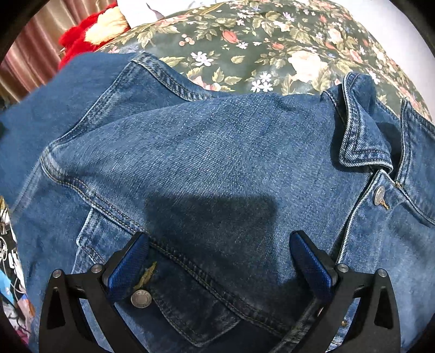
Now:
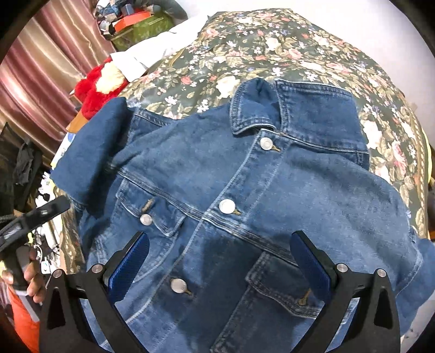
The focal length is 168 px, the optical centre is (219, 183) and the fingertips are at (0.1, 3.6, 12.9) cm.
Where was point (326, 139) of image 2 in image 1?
[430, 208]
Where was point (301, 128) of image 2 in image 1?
[417, 185]
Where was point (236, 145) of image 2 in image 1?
[337, 186]
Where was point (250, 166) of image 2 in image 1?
[356, 233]
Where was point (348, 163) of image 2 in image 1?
out of view
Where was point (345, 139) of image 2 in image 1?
out of view
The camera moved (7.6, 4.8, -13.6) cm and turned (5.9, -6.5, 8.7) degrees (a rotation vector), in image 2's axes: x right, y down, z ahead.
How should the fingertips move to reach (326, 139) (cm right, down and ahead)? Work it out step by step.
In image 1: (430, 208)
Lens distortion: too large to triangulate
Estimated depth ≈ 16.4 cm
Right of the camera ≈ 12.7 cm
Down from the camera ≈ -5.2 cm
From the fingertips = (right, down, depth) − fingertips = (12.7, -5.2, 16.4) − (0.1, 3.6, 12.9) = (12.6, -8.8, 3.5) cm
Would closing now pinch that exact spot? no
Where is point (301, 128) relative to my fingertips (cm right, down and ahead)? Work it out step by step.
In image 1: (417, 185)
Lens distortion: too large to triangulate
Estimated depth ≈ 18.2 cm
Right of the camera ≈ 10.1 cm
Down from the camera ≈ -6.7 cm
From the fingertips = (right, down, depth) − fingertips = (10.1, -6.7, 18.2) − (0.1, 3.6, 12.9) = (10.0, -10.3, 5.3) cm
Would closing now pinch that exact spot? no
